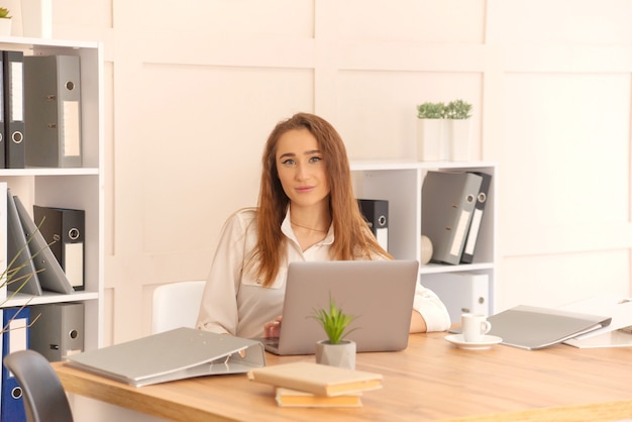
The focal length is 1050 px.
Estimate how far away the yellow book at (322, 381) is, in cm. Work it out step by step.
Edge pixels: (257, 368), (377, 389)
True span ≈ 23.7 cm
Apparent span = √((377 - 257)² + (389 - 368)²) = 122 px
Distance from the camera = focal length · true span / apparent span = 1050 · 23.7 / 122 = 204.0 cm
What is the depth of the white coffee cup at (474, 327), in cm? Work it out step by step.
Edge pixels: (461, 327), (490, 327)
True span ≈ 7.4 cm
Apparent span = 490 - 461 = 29 px
Distance from the camera = focal length · true span / apparent span = 1050 · 7.4 / 29 = 267.9 cm
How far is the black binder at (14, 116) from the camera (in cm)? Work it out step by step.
Edge pixels: (11, 51), (12, 168)
True span ≈ 36.9 cm
Apparent span = √((12 - 11)² + (168 - 51)²) = 117 px
Distance from the camera = focal length · true span / apparent span = 1050 · 36.9 / 117 = 331.2 cm
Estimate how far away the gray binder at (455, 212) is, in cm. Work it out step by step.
Edge pixels: (455, 171), (432, 261)
True span ≈ 38.1 cm
Apparent span = √((455 - 432)² + (261 - 171)²) = 93 px
Distance from the camera = focal length · true span / apparent span = 1050 · 38.1 / 93 = 430.2 cm
